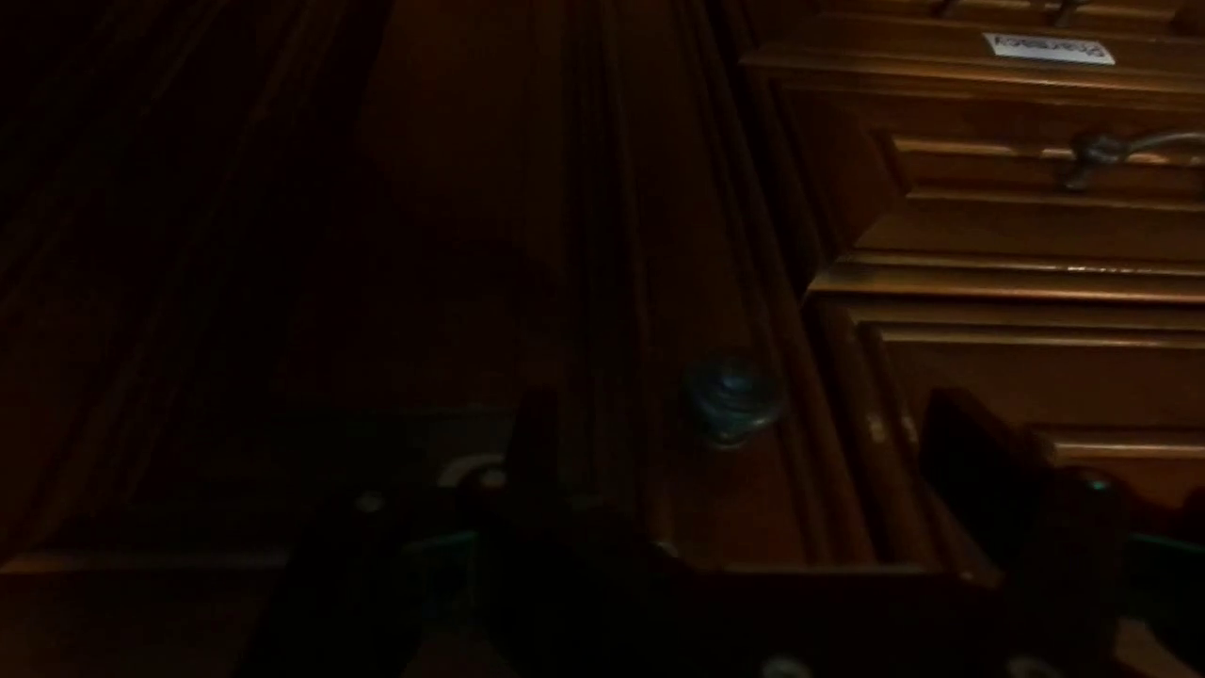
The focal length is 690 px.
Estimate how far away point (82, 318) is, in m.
0.215
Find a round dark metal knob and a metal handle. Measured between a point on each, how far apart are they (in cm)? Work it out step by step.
Round dark metal knob: pixel (730, 387), depth ~ 18.4 cm
Metal handle: pixel (1102, 149), depth ~ 29.9 cm
Difference across the image ~ 20.5 cm
Depth difference = 29.9 - 18.4 = 11.5 cm
Straight-line distance = sqrt(difference across the image**2 + depth difference**2) = sqrt(20.5**2 + 11.5**2) = 23.5 cm
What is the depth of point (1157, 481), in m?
0.212
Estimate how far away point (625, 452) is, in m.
0.201
